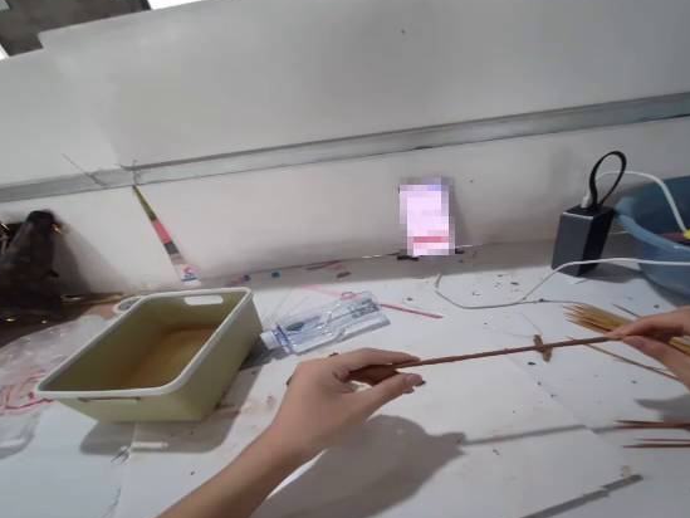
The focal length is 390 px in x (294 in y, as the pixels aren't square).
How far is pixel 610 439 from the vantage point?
326 millimetres

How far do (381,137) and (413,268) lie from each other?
29.3 cm

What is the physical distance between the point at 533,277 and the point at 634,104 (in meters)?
0.334

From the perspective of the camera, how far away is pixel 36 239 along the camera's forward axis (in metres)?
0.789

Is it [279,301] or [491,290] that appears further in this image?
[279,301]

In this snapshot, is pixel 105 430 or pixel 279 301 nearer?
pixel 105 430

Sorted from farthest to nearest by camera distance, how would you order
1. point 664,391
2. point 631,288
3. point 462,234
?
point 462,234, point 631,288, point 664,391

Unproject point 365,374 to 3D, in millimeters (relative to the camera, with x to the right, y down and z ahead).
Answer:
(18, 137, 328)

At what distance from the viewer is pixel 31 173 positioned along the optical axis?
728 mm

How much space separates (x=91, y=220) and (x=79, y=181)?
0.117m

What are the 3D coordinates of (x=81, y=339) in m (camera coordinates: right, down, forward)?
(-0.392, 0.159, 0.567)

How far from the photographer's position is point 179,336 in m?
0.630

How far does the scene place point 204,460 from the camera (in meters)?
0.368

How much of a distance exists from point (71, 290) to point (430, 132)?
36.18 inches

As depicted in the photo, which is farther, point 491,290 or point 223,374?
point 491,290

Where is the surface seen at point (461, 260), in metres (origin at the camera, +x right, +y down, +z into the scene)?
(0.222, 0.005, 0.748)

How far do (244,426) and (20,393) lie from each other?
15.51 inches

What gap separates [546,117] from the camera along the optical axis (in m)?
0.604

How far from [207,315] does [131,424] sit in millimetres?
244

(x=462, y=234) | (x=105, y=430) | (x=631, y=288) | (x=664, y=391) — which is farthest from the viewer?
(x=462, y=234)

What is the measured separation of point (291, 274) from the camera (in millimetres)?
812

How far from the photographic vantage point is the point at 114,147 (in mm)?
701

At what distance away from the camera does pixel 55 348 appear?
541 millimetres
